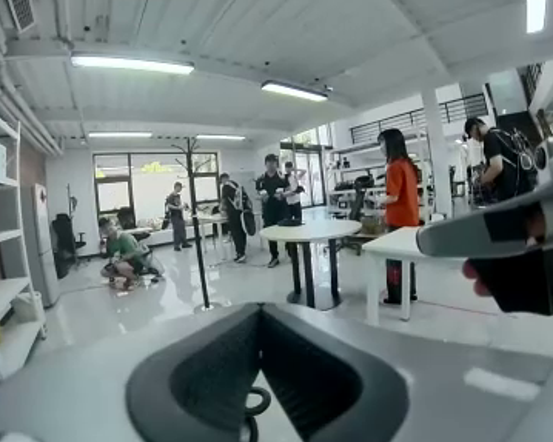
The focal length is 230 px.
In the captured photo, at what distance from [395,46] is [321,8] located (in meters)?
1.157

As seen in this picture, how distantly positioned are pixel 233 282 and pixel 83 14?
3.119m

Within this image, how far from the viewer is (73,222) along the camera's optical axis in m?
3.921

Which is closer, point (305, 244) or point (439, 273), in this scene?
point (305, 244)

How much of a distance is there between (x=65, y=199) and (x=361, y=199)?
566.5cm

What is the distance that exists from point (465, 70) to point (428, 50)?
1.049 metres

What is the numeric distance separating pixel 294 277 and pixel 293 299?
22.4cm

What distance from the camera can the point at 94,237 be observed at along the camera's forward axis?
4.221m

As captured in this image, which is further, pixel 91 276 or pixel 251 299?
pixel 91 276

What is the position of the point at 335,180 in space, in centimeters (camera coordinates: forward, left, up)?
(444.9, -115.0, 77.5)

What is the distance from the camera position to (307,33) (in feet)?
6.488

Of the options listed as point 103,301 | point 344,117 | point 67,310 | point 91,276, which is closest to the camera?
point 67,310

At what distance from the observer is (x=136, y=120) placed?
328.8 centimetres

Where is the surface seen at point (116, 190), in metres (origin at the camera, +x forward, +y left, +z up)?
(4.279, 3.376, 0.605)

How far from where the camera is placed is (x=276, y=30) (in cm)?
189.6

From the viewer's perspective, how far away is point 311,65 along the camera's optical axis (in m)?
2.653

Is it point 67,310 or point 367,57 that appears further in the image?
point 367,57

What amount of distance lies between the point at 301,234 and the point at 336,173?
290.6 cm

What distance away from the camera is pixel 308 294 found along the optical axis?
1923mm

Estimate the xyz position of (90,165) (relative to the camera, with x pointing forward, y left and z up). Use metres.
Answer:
(4.038, 3.962, 1.121)

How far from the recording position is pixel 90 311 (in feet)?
6.451

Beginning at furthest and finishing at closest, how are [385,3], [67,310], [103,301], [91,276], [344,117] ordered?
1. [344,117]
2. [91,276]
3. [103,301]
4. [67,310]
5. [385,3]

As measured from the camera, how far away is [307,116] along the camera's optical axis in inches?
175.55
